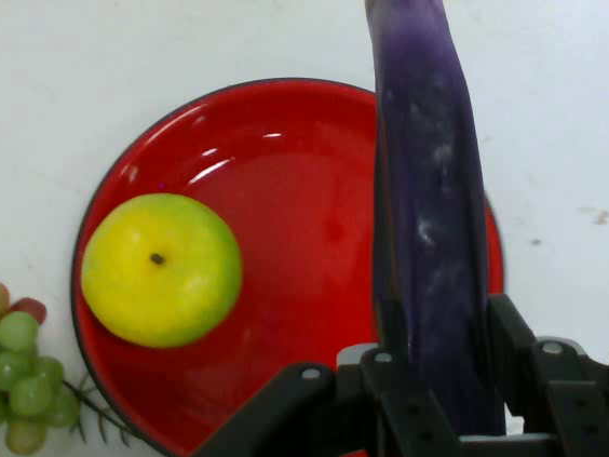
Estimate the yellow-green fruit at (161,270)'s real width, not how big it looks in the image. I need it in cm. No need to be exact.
Around 8cm across.
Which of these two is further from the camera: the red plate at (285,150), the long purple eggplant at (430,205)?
The red plate, by depth.
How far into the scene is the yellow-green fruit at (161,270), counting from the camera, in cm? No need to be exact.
33cm, roughly.
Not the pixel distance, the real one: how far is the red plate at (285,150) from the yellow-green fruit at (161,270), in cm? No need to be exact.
That's roughly 13cm.
